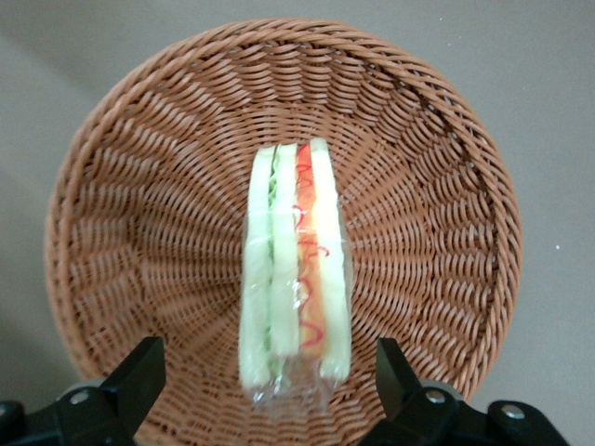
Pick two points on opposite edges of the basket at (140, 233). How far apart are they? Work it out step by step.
True size ≈ 28.8 cm
Opposite edges: (46, 232), (521, 232)
Apparent size = 521 - 46 = 475 px
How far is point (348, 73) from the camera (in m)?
0.22
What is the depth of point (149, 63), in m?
0.21
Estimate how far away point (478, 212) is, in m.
0.23
